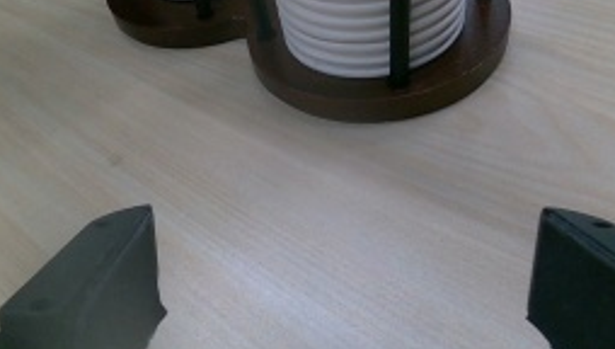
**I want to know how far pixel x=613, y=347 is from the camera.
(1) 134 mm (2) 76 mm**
2

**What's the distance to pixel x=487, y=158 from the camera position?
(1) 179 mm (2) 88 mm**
1

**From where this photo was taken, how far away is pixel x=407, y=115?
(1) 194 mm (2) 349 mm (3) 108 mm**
1

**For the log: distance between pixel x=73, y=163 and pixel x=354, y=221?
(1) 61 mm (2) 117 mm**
2

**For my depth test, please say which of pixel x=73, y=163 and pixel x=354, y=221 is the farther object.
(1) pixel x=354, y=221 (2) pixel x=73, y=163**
2

